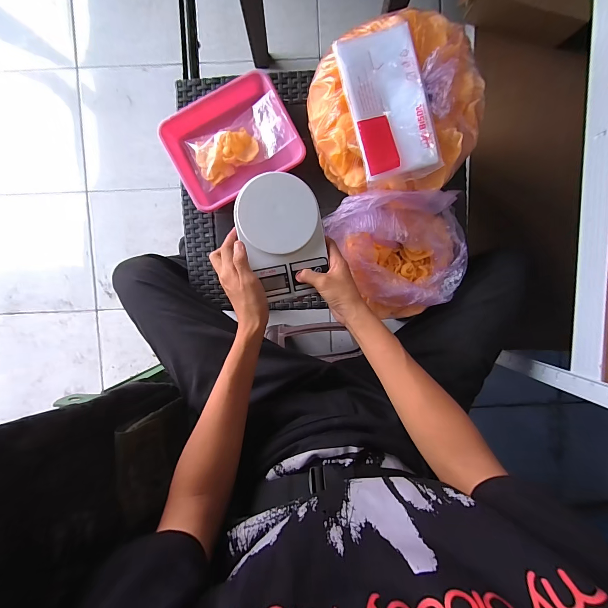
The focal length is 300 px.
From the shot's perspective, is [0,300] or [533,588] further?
[0,300]

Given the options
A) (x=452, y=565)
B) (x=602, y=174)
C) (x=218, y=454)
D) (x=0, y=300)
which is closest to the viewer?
(x=452, y=565)

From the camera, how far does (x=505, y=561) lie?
20.7 cm

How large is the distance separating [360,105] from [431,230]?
0.734ft

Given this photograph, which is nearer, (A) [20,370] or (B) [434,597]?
(B) [434,597]

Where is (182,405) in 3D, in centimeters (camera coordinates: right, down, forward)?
(-19.3, 16.1, 47.0)

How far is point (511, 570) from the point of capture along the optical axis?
0.660ft

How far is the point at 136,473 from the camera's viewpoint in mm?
368

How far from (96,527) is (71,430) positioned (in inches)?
4.20

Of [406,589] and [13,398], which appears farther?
[13,398]

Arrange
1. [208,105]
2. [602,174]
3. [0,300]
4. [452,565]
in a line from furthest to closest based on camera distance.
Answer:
1. [0,300]
2. [208,105]
3. [602,174]
4. [452,565]

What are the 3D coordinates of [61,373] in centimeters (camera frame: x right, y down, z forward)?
(-83.9, 24.0, 102.4)

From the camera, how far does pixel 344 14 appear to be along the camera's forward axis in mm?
973

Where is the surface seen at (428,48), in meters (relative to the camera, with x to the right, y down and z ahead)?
(0.185, -0.380, 0.440)

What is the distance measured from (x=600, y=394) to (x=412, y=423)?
11.91 inches

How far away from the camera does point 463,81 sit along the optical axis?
0.45 m

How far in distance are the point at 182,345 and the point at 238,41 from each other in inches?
40.74

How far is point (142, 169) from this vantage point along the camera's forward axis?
3.347 ft

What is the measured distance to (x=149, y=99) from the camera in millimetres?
986

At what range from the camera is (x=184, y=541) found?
275mm

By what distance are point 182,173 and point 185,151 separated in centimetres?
4.3

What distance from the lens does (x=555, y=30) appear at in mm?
728

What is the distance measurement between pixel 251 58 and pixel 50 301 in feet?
3.47
